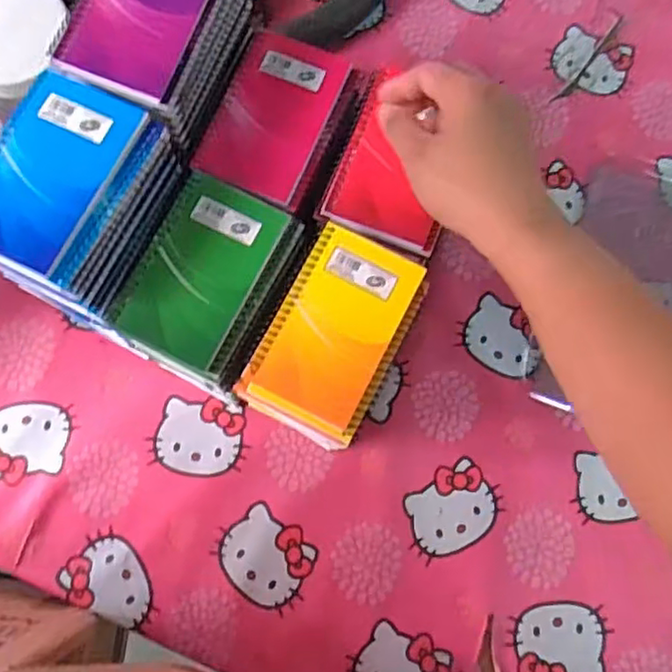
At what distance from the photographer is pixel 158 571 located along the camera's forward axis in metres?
0.565

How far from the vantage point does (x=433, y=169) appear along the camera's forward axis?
0.347 m

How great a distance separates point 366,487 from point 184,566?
176mm

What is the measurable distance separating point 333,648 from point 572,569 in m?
0.224

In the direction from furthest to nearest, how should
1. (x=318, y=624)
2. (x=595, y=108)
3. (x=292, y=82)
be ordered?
(x=595, y=108)
(x=318, y=624)
(x=292, y=82)

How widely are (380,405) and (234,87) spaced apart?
0.989 feet

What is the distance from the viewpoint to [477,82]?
1.113 feet

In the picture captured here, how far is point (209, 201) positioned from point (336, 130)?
0.378 ft

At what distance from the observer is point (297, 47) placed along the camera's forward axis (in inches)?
20.26

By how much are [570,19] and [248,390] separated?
533mm

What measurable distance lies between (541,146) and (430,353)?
0.808 feet

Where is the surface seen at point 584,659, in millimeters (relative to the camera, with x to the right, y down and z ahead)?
(217, 283, 561)

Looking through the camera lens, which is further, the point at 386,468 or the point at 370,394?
the point at 386,468

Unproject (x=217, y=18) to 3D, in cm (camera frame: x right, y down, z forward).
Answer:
(-8.6, -23.2, 46.8)

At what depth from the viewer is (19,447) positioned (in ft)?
1.909

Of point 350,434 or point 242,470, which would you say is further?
point 242,470

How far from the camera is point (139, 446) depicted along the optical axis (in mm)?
586

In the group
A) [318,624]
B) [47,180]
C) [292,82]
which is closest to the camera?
[47,180]

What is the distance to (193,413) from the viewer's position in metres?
0.595

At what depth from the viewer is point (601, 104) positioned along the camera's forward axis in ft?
2.184

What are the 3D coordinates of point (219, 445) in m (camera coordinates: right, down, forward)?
(-0.107, 0.101, 0.589)

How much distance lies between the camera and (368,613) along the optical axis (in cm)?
56.4
